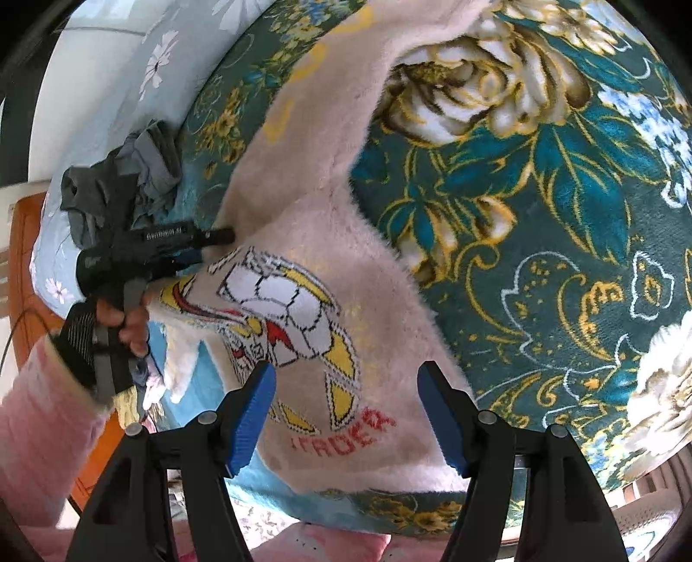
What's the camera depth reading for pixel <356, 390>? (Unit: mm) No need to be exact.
230 mm.

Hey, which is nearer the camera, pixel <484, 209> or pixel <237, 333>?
Pixel <484, 209>.

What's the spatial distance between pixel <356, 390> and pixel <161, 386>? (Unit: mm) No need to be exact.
642 mm.

